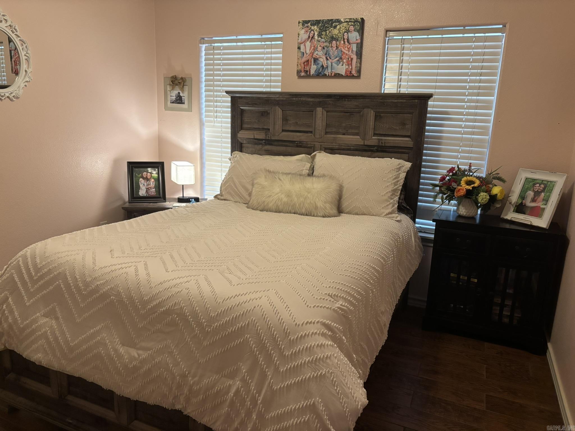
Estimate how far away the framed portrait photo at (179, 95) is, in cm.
394.2
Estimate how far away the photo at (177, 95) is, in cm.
394.2
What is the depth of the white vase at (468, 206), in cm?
300.8
